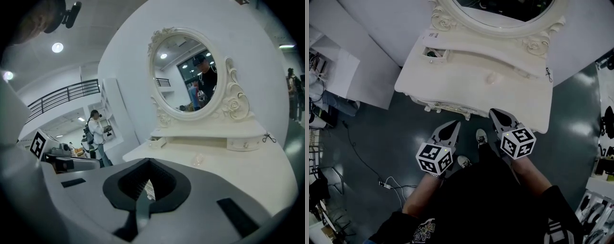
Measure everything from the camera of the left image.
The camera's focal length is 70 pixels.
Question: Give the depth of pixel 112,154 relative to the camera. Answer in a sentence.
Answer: I'd say 40.0 inches.

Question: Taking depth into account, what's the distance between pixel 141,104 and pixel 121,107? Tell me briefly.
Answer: Looks like 20.0 inches.

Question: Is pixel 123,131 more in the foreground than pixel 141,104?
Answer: no

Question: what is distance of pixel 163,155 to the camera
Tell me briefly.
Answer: 17.2 inches, roughly.

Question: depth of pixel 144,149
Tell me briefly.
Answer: Somewhere near 23.7 inches.

